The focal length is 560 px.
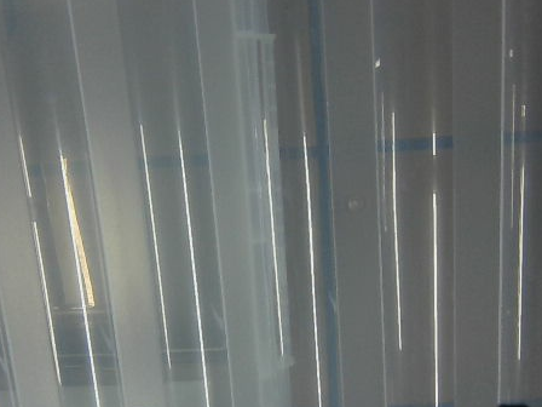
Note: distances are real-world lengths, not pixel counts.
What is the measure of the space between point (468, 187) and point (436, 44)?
11.8cm

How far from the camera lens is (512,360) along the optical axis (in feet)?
1.611

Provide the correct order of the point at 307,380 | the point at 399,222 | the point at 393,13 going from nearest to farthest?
the point at 393,13
the point at 399,222
the point at 307,380

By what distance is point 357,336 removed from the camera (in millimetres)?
492

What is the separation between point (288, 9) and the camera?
443mm

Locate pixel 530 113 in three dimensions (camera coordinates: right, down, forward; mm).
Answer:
(208, -72, 450)

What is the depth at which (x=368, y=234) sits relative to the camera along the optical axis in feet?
1.556

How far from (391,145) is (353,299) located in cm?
13.6

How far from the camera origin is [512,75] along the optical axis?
44.6cm

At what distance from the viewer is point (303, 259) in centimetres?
48.0

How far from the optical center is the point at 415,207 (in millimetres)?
468

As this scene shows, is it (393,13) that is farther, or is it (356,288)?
(356,288)

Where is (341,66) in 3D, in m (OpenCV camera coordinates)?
(0.056, -0.109, 0.449)

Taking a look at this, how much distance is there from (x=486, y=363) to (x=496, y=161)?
180 mm

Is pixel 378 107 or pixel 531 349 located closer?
pixel 378 107

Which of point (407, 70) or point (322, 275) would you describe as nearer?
point (407, 70)

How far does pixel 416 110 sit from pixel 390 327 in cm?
18.7

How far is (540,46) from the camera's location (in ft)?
1.445

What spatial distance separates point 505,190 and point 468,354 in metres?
0.148

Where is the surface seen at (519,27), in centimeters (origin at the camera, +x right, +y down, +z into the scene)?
(19.4, -13.7, 43.8)

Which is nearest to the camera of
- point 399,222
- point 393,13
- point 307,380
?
point 393,13

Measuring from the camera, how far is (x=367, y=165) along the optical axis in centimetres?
46.3

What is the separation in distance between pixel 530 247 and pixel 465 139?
0.109 metres
